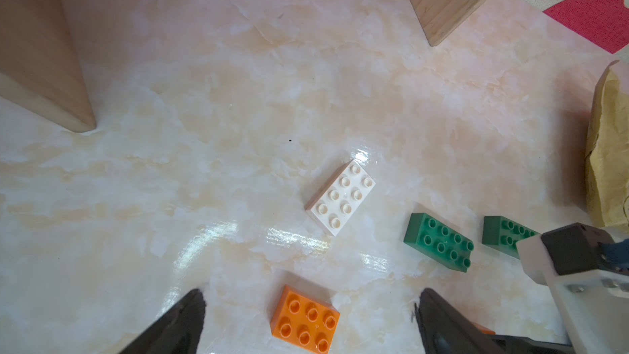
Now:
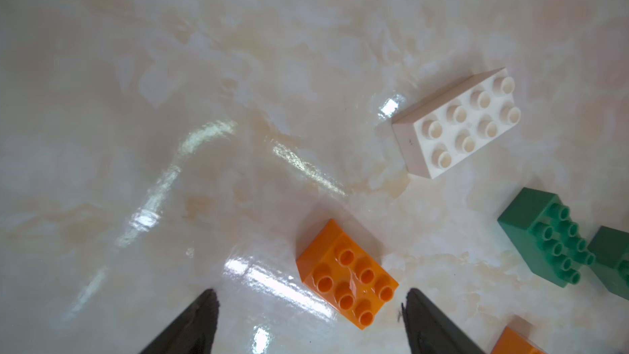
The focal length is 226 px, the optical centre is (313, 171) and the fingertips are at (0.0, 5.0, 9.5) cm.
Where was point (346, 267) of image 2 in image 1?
[298, 313]
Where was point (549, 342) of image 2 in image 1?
[496, 320]
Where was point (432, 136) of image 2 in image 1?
[322, 213]
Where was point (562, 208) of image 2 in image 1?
[429, 220]
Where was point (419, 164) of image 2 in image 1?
[326, 229]
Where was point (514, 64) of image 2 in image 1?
[368, 146]
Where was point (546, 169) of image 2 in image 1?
[422, 196]
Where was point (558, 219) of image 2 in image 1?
[431, 228]
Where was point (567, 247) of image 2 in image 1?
[449, 243]
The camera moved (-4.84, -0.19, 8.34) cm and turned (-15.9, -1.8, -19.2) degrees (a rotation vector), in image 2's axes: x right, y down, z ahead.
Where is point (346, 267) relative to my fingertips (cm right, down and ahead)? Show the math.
In image 1: (298, 313)
Lens distortion: small
Corrected for the turn = (298, 313) rotated by (15.9, 1.8, 19.2) degrees = (276, 228)
Shift in x = 276 - 346 = -70 px
Pixels from centre = 276 - 313 = -37 px
Depth = (focal length · move right - pixels from centre · move ahead) / shift = (226 · (-4.84) - (-37) · 8.34) / (-70) = (-1093.84 - (-308.58)) / (-70) = -785.26 / (-70) = 11.2 cm
Right of the camera ≈ 1.6 cm
Down from the camera ≈ 4.5 cm
Offset = (right, down, depth) - fingertips = (1.6, 4.5, 11.2) - (0.0, 5.0, 9.5) = (1.6, -0.5, 1.7) cm
Between the fingers? no
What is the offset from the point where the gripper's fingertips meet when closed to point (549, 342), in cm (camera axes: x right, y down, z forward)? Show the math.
In image 1: (496, 320)
Lens distortion: small
Corrected for the turn = (496, 320) rotated by (15.9, 1.8, 19.2) degrees = (436, 289)
Shift in x = 436 - 549 = -113 px
Pixels from centre = 436 - 313 = 123 px
Depth = (focal length · move right - pixels from centre · move ahead) / shift = (226 · (-4.84) - 123 · 8.34) / (-113) = (-1093.84 - 1025.82) / (-113) = -2119.66 / (-113) = 18.8 cm
Right of the camera ≈ 19.7 cm
Down from the camera ≈ 13.3 cm
Offset = (right, down, depth) - fingertips = (19.7, 13.3, 18.8) - (0.0, 5.0, 9.5) = (19.7, 8.3, 9.3) cm
Between the fingers? no
